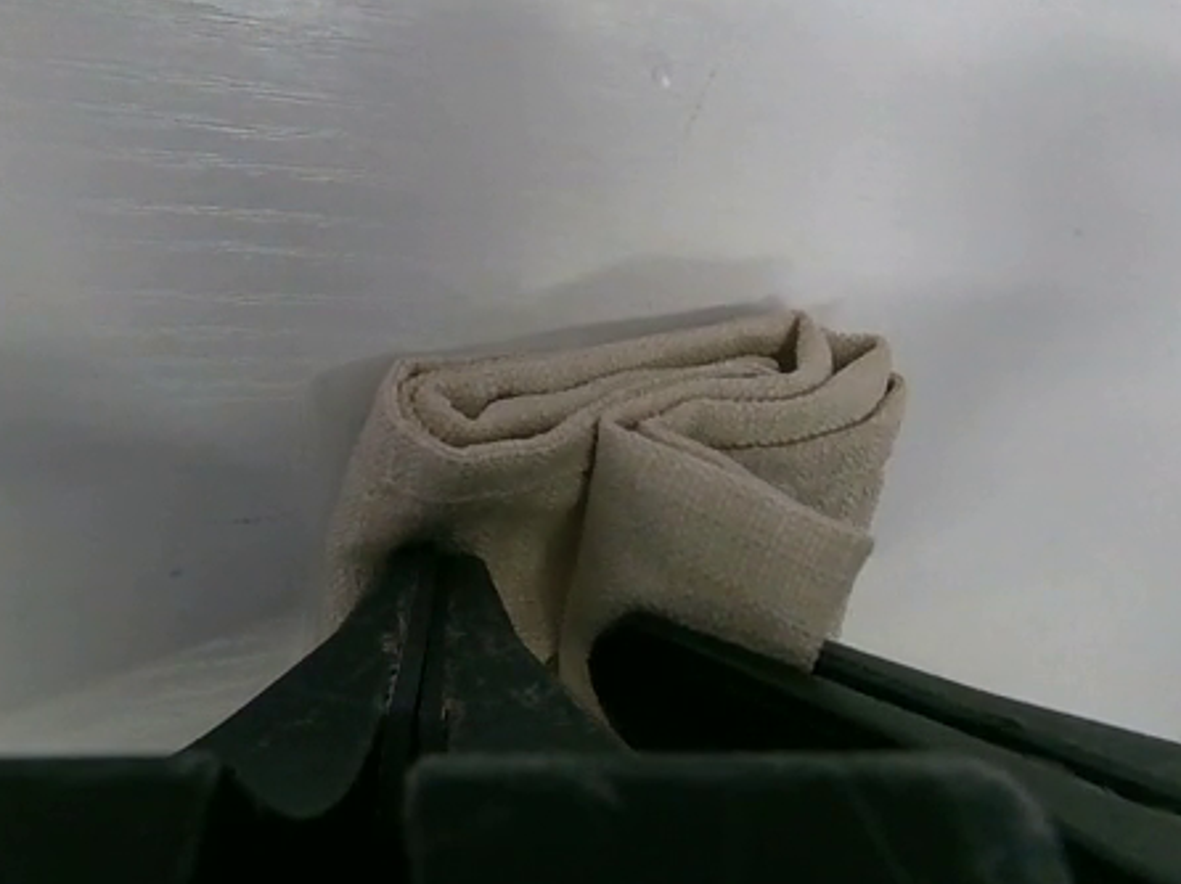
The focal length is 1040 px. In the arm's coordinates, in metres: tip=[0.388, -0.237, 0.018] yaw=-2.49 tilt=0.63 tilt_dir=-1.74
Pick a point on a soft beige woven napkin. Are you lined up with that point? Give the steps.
Soft beige woven napkin: pixel (679, 475)
Where the gripper would land if lowered straight down: (421, 550)
Error right in the picture ≈ 0.021 m
Error up in the picture ≈ 0.021 m
Picture right, in the arm's axes = (cos(yaw), sin(yaw)) = (cos(-2.49), sin(-2.49)) = (-0.795, -0.606)
Picture up, in the arm's axes = (-sin(yaw), cos(yaw)) = (0.606, -0.795)
Move = error right × picture right + error up × picture up = 0.021 × (-0.795, -0.606) + 0.021 × (0.606, -0.795) = (-0.004, -0.029) m
Goal = tip + move = (0.388, -0.237) + (-0.004, -0.029) = (0.384, -0.266) m
Length of the move = √((-0.004)² + (-0.029)²) = 0.029 m
Lined up (within 0.02 m)? 0.029 ≥ 0.02, so no
